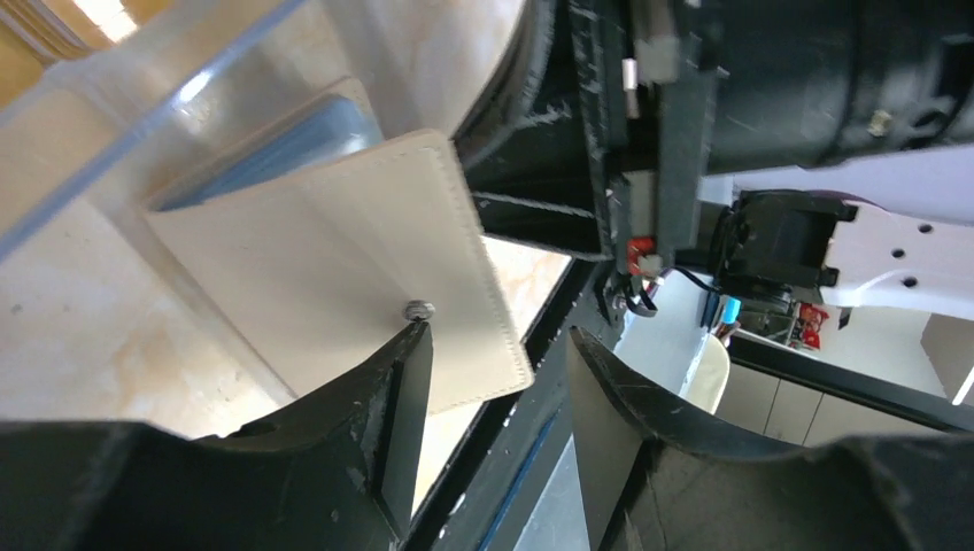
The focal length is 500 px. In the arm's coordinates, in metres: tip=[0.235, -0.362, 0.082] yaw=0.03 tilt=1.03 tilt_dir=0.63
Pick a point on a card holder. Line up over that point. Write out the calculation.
Card holder: at (342, 240)
Where the gripper would land: (463, 329)
Gap right in the picture ≈ -0.027 m
Gap up in the picture ≈ 0.032 m
Picture right, in the arm's axes = (cos(yaw), sin(yaw)) = (cos(0.03), sin(0.03)) = (1.000, 0.030)
Picture up, in the arm's axes = (-sin(yaw), cos(yaw)) = (-0.030, 1.000)
Move = gap right * picture right + gap up * picture up = -0.027 * (1.000, 0.030) + 0.032 * (-0.030, 1.000) = (-0.028, 0.031) m
New position = tip + move = (0.235, -0.362) + (-0.028, 0.031) = (0.207, -0.331) m
Length of the move = sqrt((-0.028)^2 + 0.031^2) = 0.042 m
Already lined up (within 0.02 m)? 0.042 >= 0.02, so no
